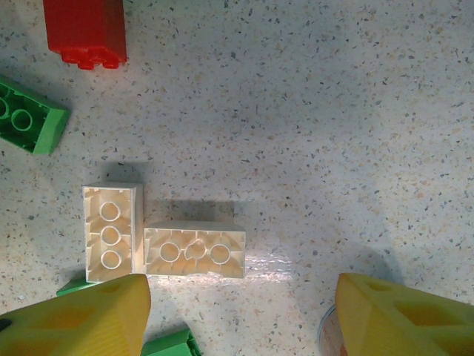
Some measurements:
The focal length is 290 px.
Q1. If the cream oblong brick located at (112, 204) were nudged slightly to the right from the camera's view, would the cream oblong brick located at (112, 204) and the green brick located at (33, 122) end up further apart or closer together?
A1. Further apart.

Q2. Imagine wiping the image blank with a sideways stroke beginning at the left border. Does the green brick located at (33, 122) vanish ahead of the centre point?
A2. Yes.

